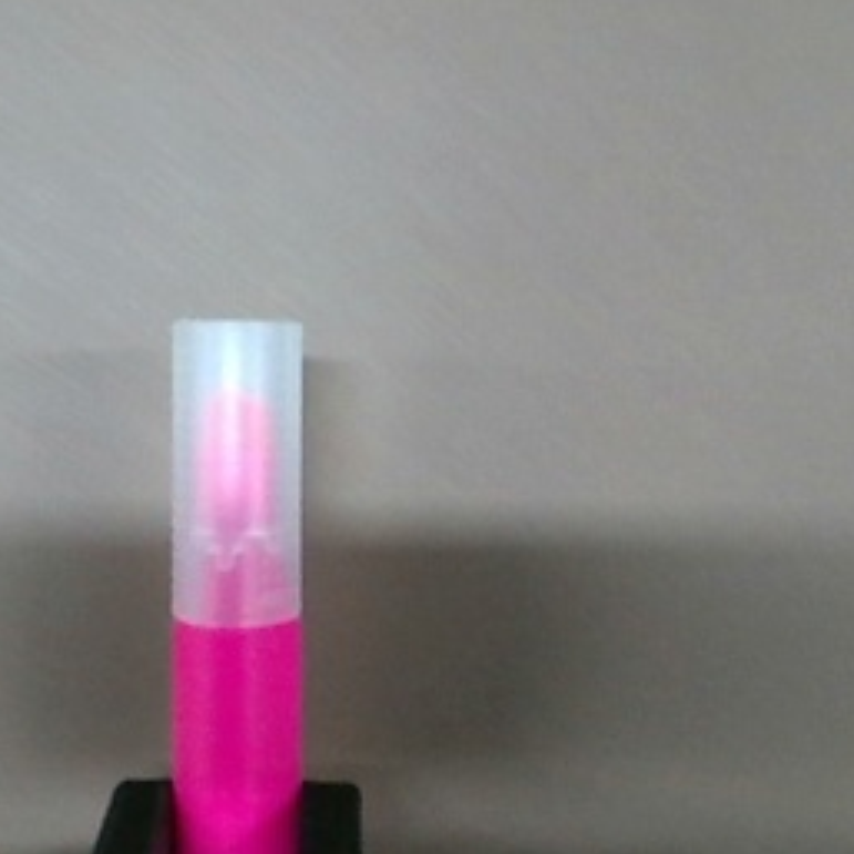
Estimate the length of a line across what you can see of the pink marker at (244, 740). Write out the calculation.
Physical span ≈ 1.4 cm
Endpoints: (173, 740), (300, 741)
Apparent span = √((300 − 173)² + (741 − 740)²) = 127 px
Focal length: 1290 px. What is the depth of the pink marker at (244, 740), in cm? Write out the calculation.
Distance from the camera = focal length × physical span / apparent span = 1290 × 1.4 / 127 = 14.2 cm
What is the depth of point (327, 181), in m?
0.17
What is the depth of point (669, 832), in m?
0.17
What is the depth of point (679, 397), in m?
0.18
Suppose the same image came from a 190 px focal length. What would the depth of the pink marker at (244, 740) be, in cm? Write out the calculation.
Distance from the camera = focal length × physical span / apparent span = 190 × 1.4 / 127 = 2.1 cm
